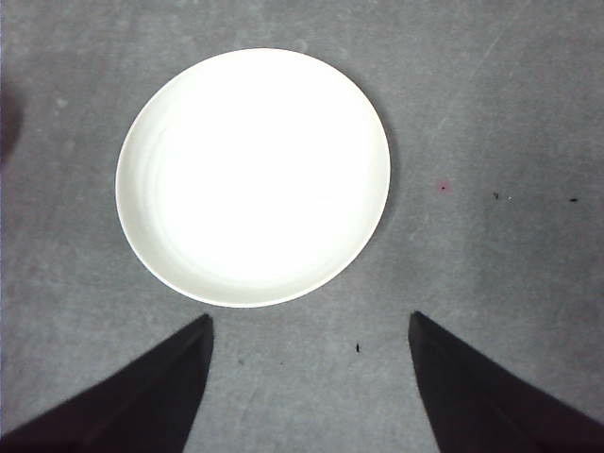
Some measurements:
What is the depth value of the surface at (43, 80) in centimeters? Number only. 37.8
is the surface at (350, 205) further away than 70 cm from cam no
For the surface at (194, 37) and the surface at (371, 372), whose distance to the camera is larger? surface at (194, 37)
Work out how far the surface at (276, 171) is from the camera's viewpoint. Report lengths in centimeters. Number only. 33.2
